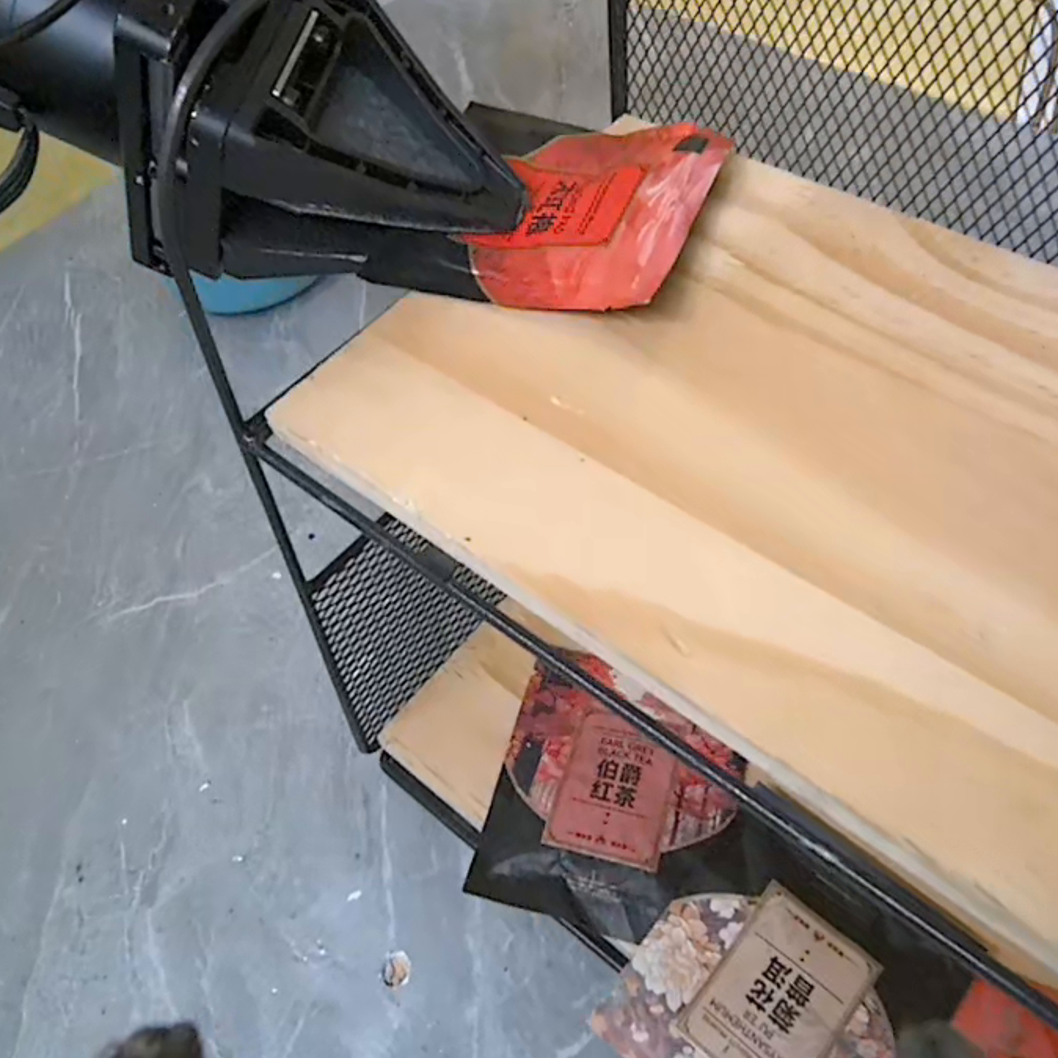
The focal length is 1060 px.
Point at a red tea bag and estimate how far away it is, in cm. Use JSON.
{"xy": [622, 189], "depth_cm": 27.5}
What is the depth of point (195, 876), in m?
0.373
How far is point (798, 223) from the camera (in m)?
0.292
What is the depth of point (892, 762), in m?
0.194
